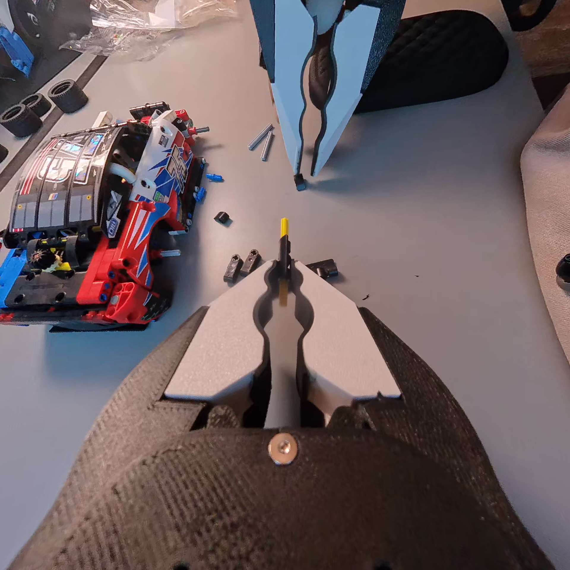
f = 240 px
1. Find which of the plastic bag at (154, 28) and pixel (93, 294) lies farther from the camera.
plastic bag at (154, 28)
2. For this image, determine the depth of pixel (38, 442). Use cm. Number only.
16.2
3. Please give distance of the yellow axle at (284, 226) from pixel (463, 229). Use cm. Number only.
13.1
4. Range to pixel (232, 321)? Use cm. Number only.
8.8
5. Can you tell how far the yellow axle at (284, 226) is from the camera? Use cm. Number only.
15.1
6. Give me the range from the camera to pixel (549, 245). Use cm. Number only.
14.6
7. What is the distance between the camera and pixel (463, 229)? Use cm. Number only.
17.2
